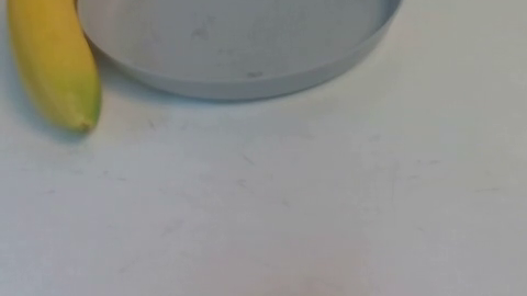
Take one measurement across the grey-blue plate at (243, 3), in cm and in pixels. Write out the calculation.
Real size ≈ 16.4 cm
Edge pixels: (78, 4), (399, 4)
Apparent size = 399 − 78 = 321 px
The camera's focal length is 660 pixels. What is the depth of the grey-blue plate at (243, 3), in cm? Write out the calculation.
Depth = focal length × real size / apparent size = 660 × 16.4 / 321 = 33.7 cm
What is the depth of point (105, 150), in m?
0.288
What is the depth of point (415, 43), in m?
0.348
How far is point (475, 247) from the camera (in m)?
0.252
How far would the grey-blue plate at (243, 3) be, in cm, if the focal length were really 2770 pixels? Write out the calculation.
Depth = focal length × real size / apparent size = 2770 × 16.4 / 321 = 141.5 cm
